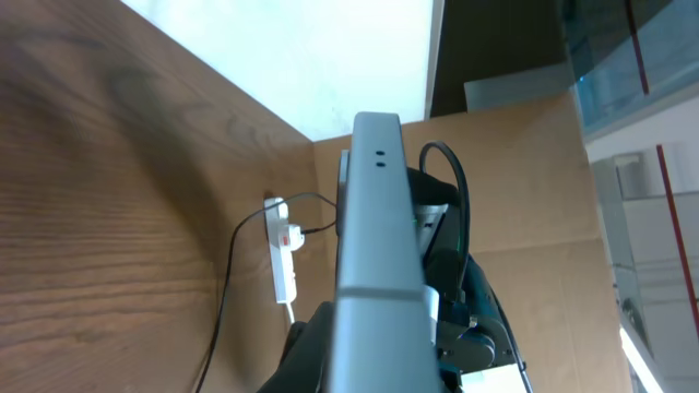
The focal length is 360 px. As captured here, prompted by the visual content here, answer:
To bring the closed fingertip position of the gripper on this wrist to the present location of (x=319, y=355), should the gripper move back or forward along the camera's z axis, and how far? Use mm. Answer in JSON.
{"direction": "back", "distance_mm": 28}

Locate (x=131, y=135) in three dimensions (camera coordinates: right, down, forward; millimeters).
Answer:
(-240, -67, 382)

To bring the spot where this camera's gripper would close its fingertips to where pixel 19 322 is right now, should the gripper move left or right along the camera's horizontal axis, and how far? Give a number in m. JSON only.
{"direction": "left", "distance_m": 0.237}

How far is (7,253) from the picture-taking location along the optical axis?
0.249m

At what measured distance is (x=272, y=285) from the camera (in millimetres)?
682

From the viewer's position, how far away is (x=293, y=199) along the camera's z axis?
882mm

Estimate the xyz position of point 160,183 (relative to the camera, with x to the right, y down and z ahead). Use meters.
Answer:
(-0.227, -0.016, 0.416)

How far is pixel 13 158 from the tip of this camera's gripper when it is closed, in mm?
309

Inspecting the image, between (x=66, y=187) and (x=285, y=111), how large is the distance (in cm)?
57.3

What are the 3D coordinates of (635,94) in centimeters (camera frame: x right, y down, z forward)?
(217.0, -79.0, 269.6)

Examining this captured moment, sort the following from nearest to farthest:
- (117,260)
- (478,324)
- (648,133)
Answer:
1. (478,324)
2. (117,260)
3. (648,133)

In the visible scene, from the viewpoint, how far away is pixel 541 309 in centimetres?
95.0

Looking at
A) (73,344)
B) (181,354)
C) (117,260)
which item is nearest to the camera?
(73,344)

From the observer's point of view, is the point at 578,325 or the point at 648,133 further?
the point at 648,133

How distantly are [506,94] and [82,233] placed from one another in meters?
1.004

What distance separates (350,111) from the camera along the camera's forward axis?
0.889m

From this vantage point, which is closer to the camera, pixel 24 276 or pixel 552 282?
pixel 24 276

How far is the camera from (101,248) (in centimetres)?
32.4

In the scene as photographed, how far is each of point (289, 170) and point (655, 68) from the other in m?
3.039

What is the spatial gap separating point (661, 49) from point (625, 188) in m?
1.077

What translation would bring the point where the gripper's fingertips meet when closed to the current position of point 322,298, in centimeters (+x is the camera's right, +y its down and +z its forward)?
(-8.4, 25.4, 91.1)

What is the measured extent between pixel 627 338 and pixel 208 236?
356.2 centimetres

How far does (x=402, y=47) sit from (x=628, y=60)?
10.187ft

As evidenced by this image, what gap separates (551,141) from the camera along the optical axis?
958 millimetres

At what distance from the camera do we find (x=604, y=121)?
6.291 feet

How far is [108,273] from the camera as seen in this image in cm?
32.8

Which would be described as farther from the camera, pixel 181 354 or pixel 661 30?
pixel 661 30
